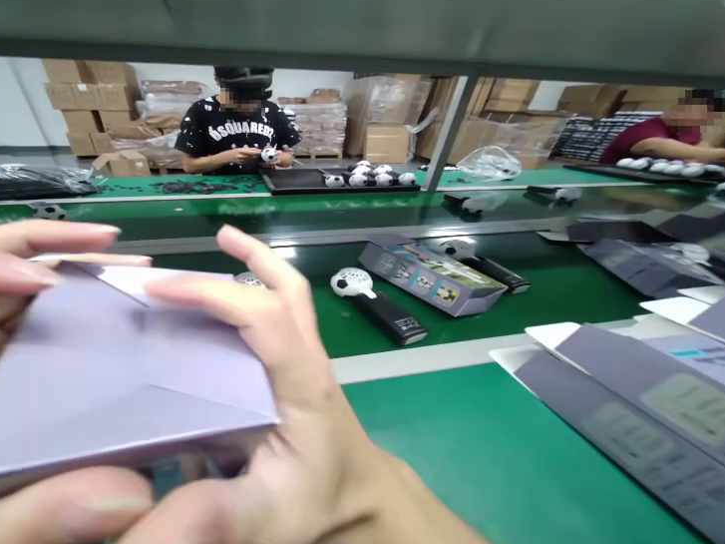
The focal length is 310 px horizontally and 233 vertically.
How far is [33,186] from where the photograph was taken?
706 mm

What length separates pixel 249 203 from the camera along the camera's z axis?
1.254 metres

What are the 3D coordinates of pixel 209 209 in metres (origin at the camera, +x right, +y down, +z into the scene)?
(-0.705, -0.384, 1.305)

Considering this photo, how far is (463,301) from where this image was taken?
0.491 m

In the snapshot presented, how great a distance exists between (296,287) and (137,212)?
1179mm

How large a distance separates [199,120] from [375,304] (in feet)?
3.962

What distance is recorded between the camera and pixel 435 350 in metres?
0.443

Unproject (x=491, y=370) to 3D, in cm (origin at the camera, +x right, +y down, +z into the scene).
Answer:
(14.6, 15.3, 43.2)

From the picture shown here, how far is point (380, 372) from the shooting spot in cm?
40.2

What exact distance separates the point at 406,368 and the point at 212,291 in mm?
369

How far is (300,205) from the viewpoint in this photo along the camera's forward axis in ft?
3.841

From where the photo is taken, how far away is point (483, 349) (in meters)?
0.457

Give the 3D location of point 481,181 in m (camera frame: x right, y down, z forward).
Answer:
(0.518, -0.541, 1.513)

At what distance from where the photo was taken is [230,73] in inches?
32.98

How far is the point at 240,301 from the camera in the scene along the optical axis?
0.288 feet
